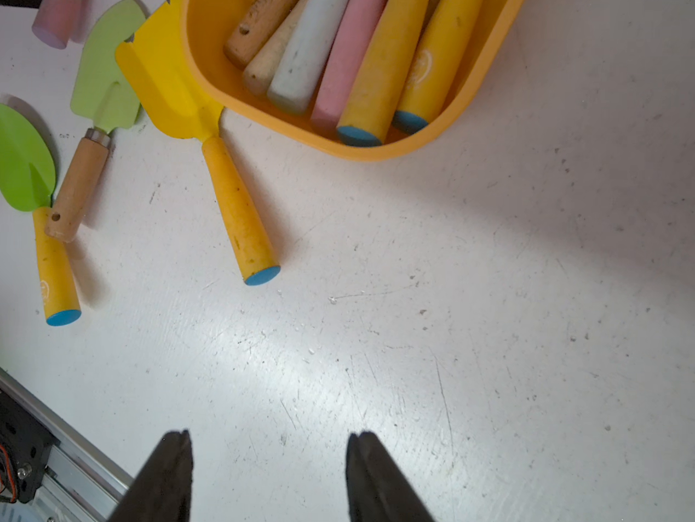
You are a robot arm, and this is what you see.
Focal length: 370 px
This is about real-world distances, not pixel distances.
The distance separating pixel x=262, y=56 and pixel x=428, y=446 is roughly 0.249 metres.
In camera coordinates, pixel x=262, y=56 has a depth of 0.220 metres.
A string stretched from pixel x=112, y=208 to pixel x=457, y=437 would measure 0.303 metres.
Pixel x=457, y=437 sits 0.245 metres from the camera.
